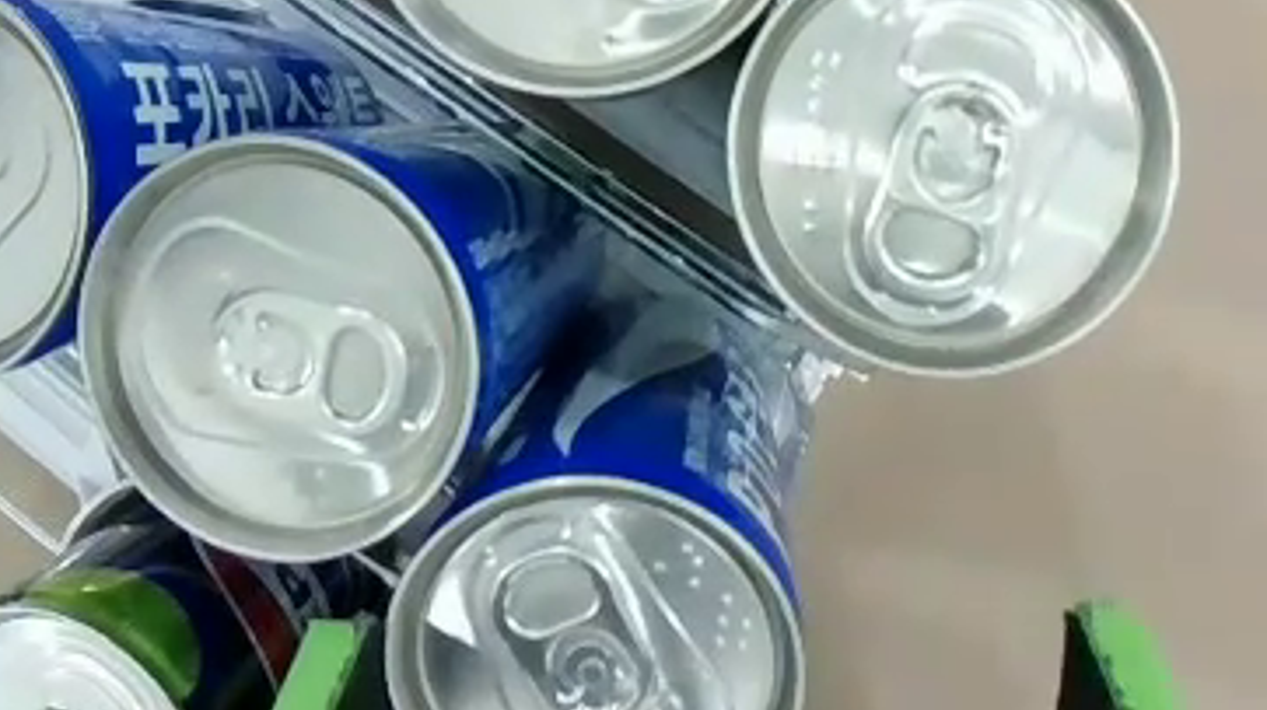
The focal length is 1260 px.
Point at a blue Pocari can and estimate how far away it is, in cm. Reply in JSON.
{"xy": [596, 627], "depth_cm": 14.5}
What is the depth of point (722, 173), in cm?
27.6
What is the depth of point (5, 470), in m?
0.292
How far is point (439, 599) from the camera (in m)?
0.143
